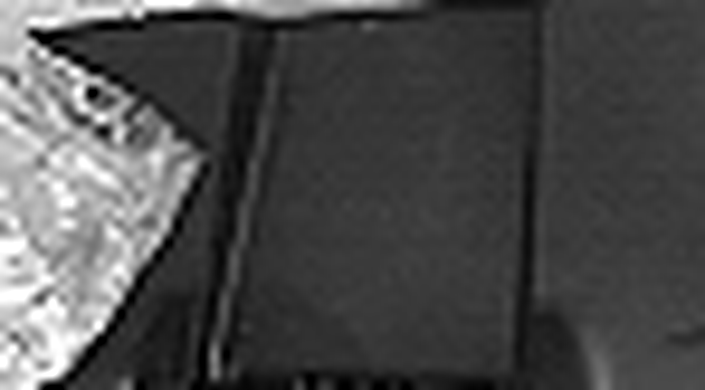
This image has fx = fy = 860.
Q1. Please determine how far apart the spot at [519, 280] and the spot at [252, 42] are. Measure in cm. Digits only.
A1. 24.1

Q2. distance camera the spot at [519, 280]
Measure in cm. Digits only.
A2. 45.3

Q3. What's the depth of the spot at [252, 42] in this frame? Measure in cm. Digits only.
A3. 56.9

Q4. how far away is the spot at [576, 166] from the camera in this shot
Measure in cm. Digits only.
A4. 43.2

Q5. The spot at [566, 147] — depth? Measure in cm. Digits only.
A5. 43.7

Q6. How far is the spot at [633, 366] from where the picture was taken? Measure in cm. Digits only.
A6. 39.5

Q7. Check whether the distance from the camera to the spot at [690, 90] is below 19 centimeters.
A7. No.

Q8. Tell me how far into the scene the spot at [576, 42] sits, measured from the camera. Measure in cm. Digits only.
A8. 45.1

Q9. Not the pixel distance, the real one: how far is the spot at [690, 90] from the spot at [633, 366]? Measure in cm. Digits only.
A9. 14.1

